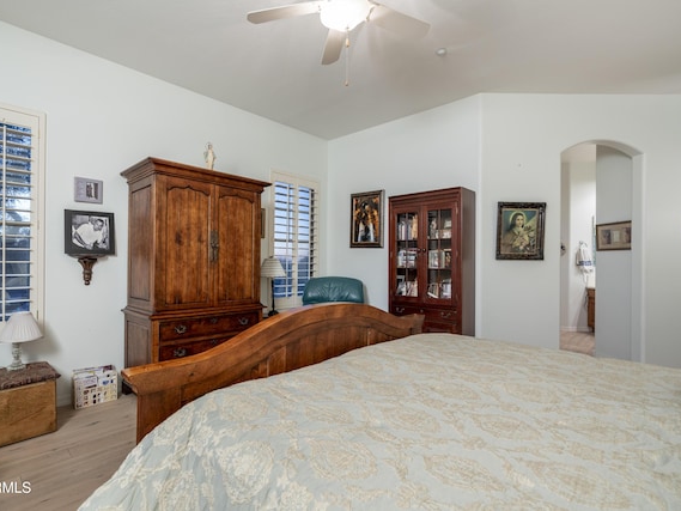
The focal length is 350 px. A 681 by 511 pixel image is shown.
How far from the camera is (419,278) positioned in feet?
12.3

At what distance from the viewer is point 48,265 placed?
2685 millimetres

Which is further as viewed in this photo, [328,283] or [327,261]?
[327,261]

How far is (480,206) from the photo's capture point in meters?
3.72

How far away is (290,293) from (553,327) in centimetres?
299

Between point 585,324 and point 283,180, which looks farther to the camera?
point 585,324

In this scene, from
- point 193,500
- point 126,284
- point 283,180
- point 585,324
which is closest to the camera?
point 193,500

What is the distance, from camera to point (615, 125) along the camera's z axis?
12.2 ft

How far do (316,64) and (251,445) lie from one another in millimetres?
3041

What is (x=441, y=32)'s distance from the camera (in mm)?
2658

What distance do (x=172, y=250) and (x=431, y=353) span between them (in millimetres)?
2134

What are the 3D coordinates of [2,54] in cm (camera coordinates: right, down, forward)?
(-250, -149, 250)

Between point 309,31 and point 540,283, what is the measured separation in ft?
10.6

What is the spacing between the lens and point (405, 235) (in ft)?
12.9

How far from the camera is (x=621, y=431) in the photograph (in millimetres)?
1047

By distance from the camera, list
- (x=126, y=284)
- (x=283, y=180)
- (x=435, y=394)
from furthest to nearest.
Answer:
(x=283, y=180), (x=126, y=284), (x=435, y=394)

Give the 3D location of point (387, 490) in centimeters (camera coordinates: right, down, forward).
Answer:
(10, 52, 78)

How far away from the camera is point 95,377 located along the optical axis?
281 cm

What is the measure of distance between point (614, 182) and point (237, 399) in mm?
5057

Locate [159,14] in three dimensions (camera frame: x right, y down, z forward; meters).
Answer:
(-1.28, -1.70, 2.42)

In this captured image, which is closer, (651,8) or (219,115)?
(651,8)

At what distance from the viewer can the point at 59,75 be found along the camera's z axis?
274cm

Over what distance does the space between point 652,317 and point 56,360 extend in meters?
5.56
